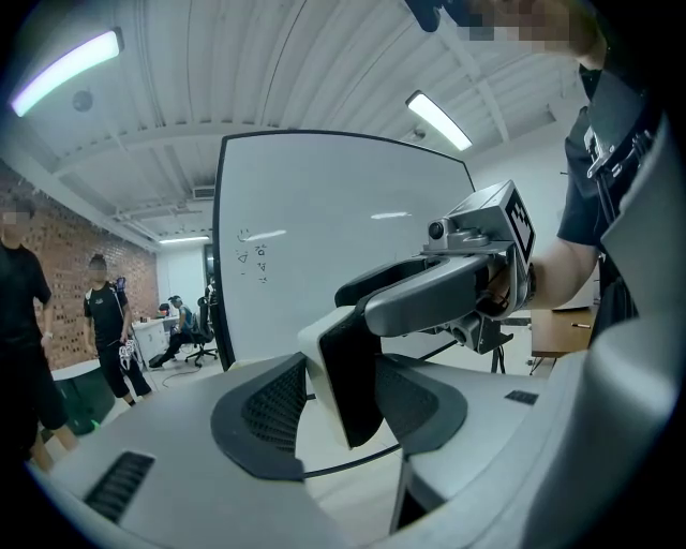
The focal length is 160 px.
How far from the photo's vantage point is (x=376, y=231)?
51.3cm

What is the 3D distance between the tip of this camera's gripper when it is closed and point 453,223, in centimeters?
15.2

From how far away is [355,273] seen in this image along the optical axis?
48.1cm

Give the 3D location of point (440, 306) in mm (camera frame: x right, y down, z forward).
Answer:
(59, 20, 85)

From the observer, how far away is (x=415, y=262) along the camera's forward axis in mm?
154

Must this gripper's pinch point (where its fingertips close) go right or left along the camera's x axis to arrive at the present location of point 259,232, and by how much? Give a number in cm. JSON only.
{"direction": "left", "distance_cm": 23.2}

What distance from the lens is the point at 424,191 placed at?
1.945 feet

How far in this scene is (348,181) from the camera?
504mm

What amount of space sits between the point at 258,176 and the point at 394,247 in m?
0.50

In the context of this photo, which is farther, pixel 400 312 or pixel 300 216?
pixel 300 216

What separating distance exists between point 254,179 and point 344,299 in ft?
1.64

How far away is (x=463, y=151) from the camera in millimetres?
1752

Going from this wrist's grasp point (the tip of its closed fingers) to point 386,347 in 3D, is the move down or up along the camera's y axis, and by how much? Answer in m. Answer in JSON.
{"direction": "down", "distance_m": 0.193}

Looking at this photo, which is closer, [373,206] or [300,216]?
[300,216]

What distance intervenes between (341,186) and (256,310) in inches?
18.11

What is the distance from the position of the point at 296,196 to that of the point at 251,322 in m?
0.39

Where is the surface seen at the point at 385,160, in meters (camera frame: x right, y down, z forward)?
(0.180, -0.443, 0.554)

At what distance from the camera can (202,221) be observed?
9.653 feet

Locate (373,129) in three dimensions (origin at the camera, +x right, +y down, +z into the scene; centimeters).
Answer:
(46.3, -195.9, 176.7)

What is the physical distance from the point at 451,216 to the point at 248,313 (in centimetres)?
47.6

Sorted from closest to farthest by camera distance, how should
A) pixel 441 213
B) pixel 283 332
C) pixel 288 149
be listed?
1. pixel 283 332
2. pixel 288 149
3. pixel 441 213

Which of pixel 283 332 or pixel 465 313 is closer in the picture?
pixel 465 313

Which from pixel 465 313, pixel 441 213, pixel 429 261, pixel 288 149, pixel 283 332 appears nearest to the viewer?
pixel 465 313

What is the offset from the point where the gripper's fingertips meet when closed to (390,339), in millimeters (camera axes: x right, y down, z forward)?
(158, 167, 381)

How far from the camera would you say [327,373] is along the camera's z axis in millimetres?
99

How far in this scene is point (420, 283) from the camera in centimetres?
8.9

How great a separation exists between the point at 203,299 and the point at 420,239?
352.7 centimetres
